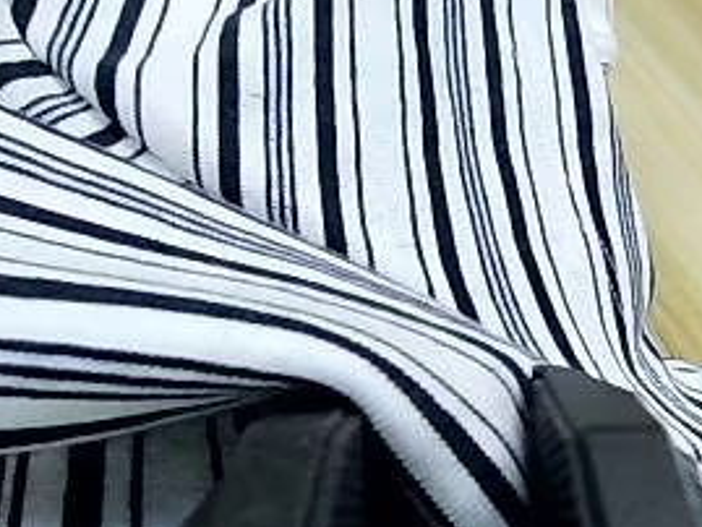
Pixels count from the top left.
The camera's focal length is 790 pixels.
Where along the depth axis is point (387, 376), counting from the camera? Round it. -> 8 centimeters
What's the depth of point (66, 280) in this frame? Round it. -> 11 centimeters
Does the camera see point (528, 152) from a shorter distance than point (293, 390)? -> no
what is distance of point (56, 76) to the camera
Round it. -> 19 centimeters
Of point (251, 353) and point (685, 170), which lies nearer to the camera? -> point (251, 353)
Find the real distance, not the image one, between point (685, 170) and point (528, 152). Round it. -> 8 centimeters
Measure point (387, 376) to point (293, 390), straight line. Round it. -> 1 centimeter
